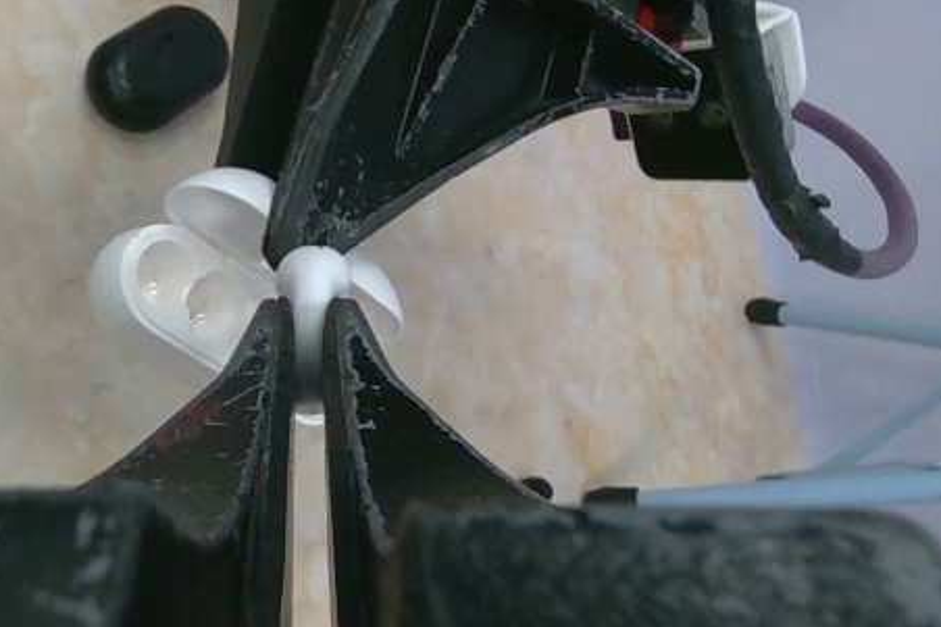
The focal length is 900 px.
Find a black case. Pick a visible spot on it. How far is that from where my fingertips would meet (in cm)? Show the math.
Where the fingertips would meet: at (315, 326), depth: about 14.9 cm
Black case: at (159, 65), depth: about 34.4 cm
Forward = object depth - fingertip depth = 34.4 - 14.9 = 19.5 cm
Right of the fingertips: about -6.5 cm
Down from the fingertips: about -7.2 cm
Straight-line distance = sqrt(forward^2 + right^2 + down^2) = sqrt(19.5^2 + (-6.5)^2 + (-7.2)^2) = 21.8 cm
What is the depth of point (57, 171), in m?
0.331
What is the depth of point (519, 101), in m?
0.213
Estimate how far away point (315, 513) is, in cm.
11.4
